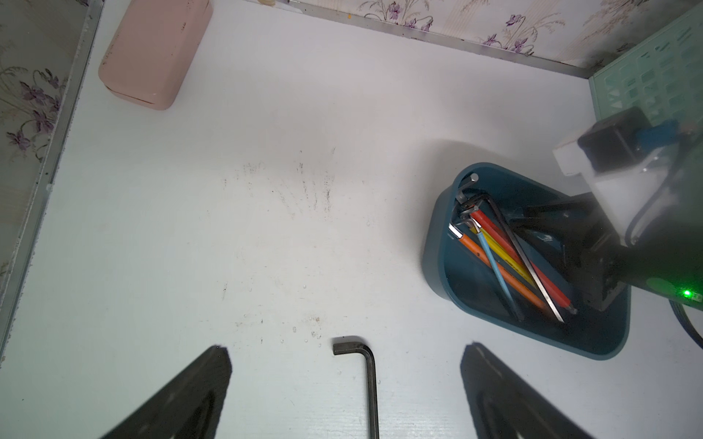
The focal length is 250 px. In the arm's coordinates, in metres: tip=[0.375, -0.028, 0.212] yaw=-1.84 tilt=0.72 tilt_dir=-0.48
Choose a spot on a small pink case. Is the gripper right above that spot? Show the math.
Small pink case: at (142, 70)
Spot straight below the gripper: (316, 303)
Error right in the picture ≈ -0.203 m
Error up in the picture ≈ 0.242 m
Picture right, in the arm's axes = (cos(yaw), sin(yaw)) = (cos(-1.84), sin(-1.84)) = (-0.266, -0.964)
Picture up, in the arm's axes = (-sin(yaw), cos(yaw)) = (0.964, -0.266)
Move = error right * picture right + error up * picture up = -0.203 * (-0.266, -0.964) + 0.242 * (0.964, -0.266) = (0.287, 0.131) m
Goal = tip + move = (0.375, -0.028) + (0.287, 0.131) = (0.662, 0.103) m
Distance to move = sqrt(0.287^2 + 0.131^2) = 0.315 m
Lined up (within 0.02 m)? 0.315 >= 0.02, so no
